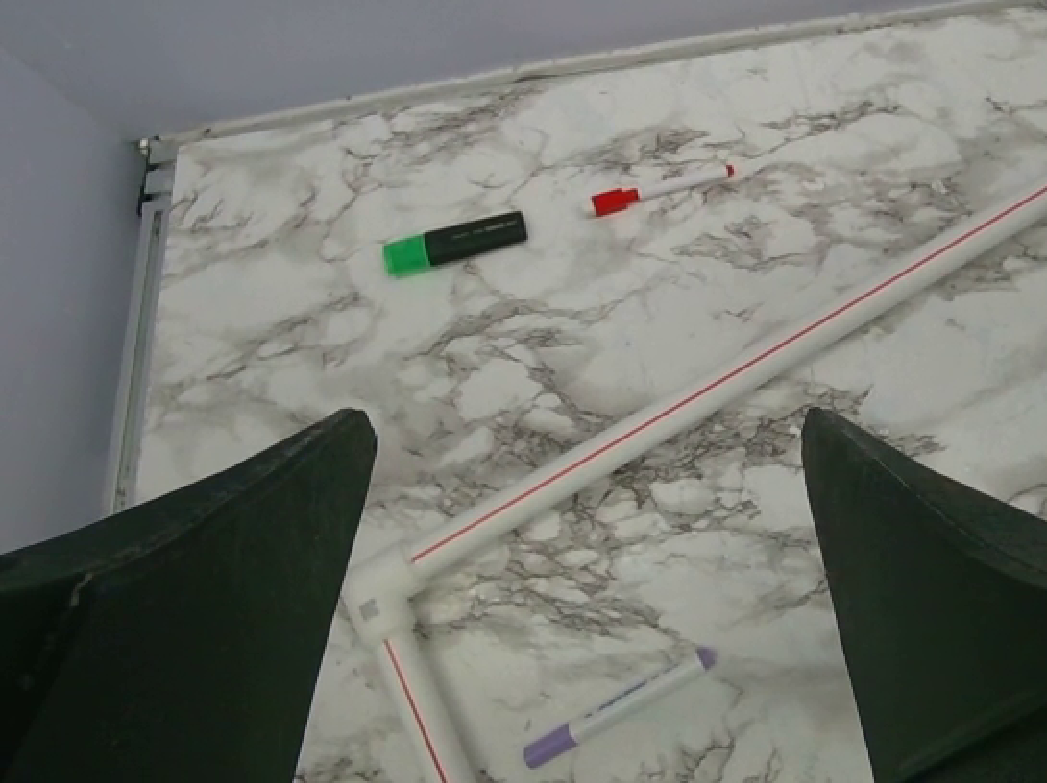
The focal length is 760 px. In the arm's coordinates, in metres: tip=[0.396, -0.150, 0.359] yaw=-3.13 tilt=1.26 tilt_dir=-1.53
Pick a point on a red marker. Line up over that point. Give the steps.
Red marker: pixel (617, 198)
Where the gripper would land: (665, 568)
Offset right in the image: about -0.027 m
Offset up in the image: about 0.255 m
Image right, in the arm's axes = (cos(yaw), sin(yaw)) = (cos(-3.13), sin(-3.13)) = (-1.000, -0.012)
Image up, in the arm's axes = (-sin(yaw), cos(yaw)) = (0.012, -1.000)
Move = offset right * image right + offset up * image up = -0.027 * (-1.000, -0.012) + 0.255 * (0.012, -1.000) = (0.030, -0.255) m
Target = tip + move = (0.396, -0.150) + (0.030, -0.255) = (0.426, -0.405) m
Distance to move = sqrt(0.030^2 + (-0.255)^2) = 0.257 m
Lined up before the move (within 0.02 m)? 0.257 >= 0.02, so no
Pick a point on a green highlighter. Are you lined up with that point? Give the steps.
Green highlighter: pixel (408, 256)
Where the gripper would land: (665, 568)
Offset right in the image: about -0.179 m
Offset up in the image: about 0.217 m
Image right, in the arm's axes = (cos(yaw), sin(yaw)) = (cos(-3.13), sin(-3.13)) = (-1.000, -0.012)
Image up, in the arm's axes = (-sin(yaw), cos(yaw)) = (0.012, -1.000)
Move = offset right * image right + offset up * image up = -0.179 * (-1.000, -0.012) + 0.217 * (0.012, -1.000) = (0.182, -0.215) m
Target = tip + move = (0.396, -0.150) + (0.182, -0.215) = (0.578, -0.365) m
Distance to move = sqrt(0.182^2 + (-0.215)^2) = 0.282 m
Lined up (within 0.02 m)? 0.282 >= 0.02, so no
